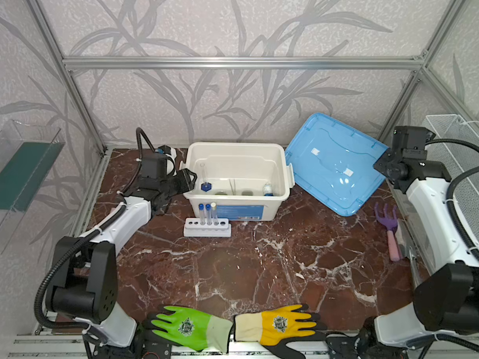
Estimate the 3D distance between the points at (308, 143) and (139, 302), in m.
0.754
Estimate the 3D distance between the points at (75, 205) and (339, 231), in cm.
96.7
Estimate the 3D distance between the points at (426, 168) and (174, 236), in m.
0.741
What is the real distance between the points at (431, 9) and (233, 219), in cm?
88.6
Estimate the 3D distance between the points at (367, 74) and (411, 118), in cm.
24.5
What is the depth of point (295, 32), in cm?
92.0
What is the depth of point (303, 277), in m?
0.891
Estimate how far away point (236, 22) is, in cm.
89.7
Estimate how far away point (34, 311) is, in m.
0.417
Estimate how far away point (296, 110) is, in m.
1.160
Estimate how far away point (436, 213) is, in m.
0.503
